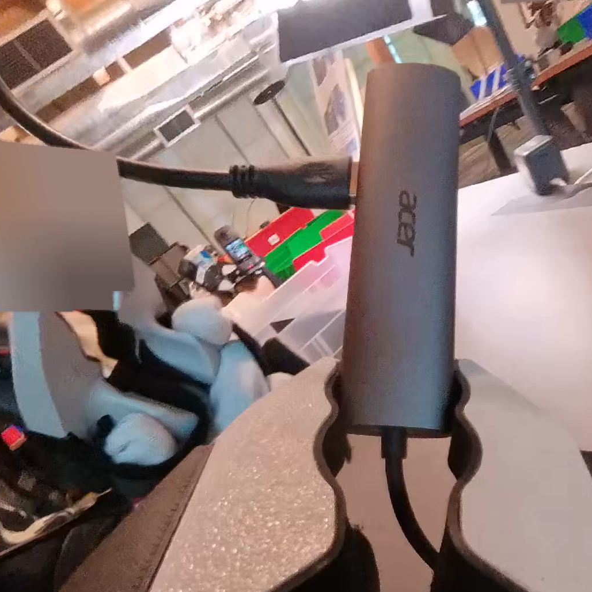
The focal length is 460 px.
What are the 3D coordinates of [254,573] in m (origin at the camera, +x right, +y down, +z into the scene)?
(-0.006, 0.041, 0.065)

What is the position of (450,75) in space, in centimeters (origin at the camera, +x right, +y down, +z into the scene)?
(4.5, -5.9, 13.7)

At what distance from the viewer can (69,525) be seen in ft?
1.209

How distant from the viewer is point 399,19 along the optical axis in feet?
2.511

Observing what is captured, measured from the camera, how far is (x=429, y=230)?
0.123m

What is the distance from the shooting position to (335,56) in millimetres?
1201

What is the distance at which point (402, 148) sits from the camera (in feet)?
0.429

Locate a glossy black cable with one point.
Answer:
(288, 181)

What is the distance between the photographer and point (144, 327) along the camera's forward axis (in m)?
0.196

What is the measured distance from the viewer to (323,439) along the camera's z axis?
9.3 centimetres

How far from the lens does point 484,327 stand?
40.7 centimetres

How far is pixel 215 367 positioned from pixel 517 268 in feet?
1.261
